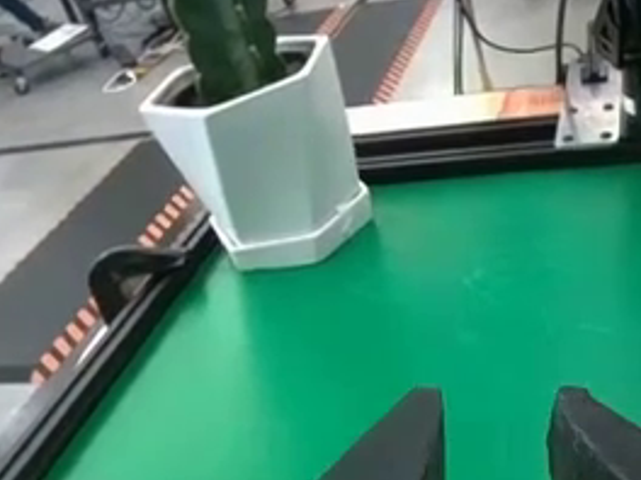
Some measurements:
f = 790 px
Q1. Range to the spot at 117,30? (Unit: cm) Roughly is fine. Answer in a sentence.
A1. The spot at 117,30 sits 558 cm from the camera.

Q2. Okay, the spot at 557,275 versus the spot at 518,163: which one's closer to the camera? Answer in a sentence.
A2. When the spot at 557,275 and the spot at 518,163 are compared by distance to the camera, the closer is the spot at 557,275.

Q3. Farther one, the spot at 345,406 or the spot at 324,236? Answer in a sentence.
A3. Comparing the spot at 345,406 with the spot at 324,236, the object at greater depth is the spot at 324,236.

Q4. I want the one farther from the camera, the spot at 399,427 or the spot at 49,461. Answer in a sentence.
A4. Looking at the spot at 399,427 and the spot at 49,461, the one further back is the spot at 49,461.

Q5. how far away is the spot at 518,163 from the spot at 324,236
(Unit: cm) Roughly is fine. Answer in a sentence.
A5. As the crow flies, the spot at 324,236 to the spot at 518,163 is 18 cm.

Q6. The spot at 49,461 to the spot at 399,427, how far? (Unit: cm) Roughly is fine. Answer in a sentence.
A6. As the crow flies, the spot at 49,461 to the spot at 399,427 is 47 cm.

